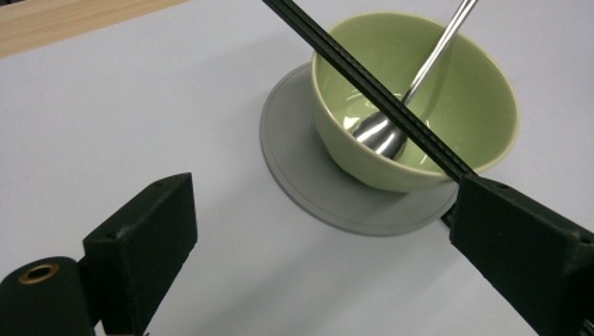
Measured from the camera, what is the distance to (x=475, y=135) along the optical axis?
0.633 feet

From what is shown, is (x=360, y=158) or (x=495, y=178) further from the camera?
(x=495, y=178)

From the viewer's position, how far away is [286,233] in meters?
0.192

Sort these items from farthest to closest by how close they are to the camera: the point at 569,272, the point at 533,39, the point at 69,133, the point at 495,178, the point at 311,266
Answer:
the point at 533,39 → the point at 495,178 → the point at 69,133 → the point at 311,266 → the point at 569,272

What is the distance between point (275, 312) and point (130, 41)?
0.797 feet

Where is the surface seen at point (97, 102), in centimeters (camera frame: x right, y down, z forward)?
(-14.7, -4.8, 22.2)

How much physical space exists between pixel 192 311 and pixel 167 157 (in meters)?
0.101

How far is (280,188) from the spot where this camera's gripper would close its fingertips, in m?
0.095

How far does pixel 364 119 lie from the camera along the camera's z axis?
204 millimetres

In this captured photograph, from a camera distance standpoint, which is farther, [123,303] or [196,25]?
[196,25]

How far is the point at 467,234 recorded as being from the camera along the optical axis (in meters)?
0.091

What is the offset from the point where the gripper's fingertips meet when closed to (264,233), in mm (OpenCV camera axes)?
(-30, 33, 77)

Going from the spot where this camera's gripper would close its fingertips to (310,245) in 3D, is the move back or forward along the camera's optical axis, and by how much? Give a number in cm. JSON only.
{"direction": "forward", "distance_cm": 7.7}

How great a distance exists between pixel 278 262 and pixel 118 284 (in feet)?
0.424

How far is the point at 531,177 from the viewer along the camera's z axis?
9.27 inches

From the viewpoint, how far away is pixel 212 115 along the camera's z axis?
22.8 centimetres

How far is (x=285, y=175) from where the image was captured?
206 mm

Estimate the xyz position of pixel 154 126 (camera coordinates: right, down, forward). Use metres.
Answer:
(-0.103, -0.030, 0.218)

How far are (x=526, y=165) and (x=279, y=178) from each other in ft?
0.648

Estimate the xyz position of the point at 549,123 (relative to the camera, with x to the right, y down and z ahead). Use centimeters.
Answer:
(22.3, -3.9, 26.6)

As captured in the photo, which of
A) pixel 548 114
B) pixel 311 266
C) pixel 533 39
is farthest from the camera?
pixel 533 39

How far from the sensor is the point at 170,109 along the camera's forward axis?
0.744 ft

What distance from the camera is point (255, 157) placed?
215 millimetres

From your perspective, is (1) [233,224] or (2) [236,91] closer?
(1) [233,224]

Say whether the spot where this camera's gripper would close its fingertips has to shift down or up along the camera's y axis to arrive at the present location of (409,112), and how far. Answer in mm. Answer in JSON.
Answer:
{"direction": "up", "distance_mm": 36}

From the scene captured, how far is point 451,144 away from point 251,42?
18.6 centimetres

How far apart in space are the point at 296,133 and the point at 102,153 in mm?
133
